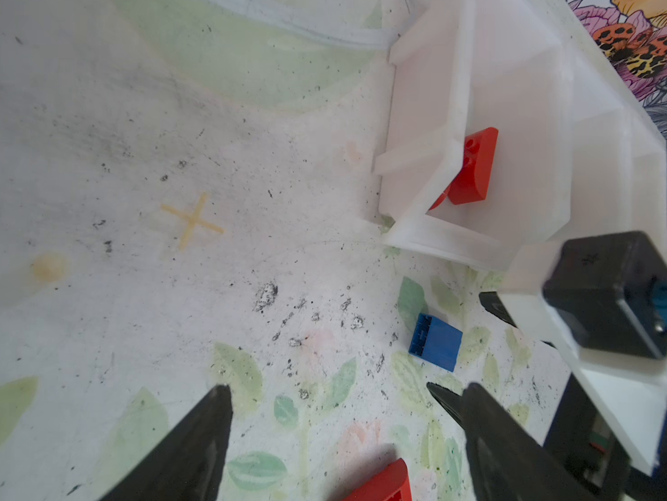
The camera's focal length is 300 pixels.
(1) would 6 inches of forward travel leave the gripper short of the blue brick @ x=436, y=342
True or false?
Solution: False
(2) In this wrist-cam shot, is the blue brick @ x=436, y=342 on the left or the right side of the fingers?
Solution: right
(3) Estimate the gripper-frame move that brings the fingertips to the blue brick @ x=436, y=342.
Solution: Right 2.6 inches, down 3.4 inches, forward 4.3 inches
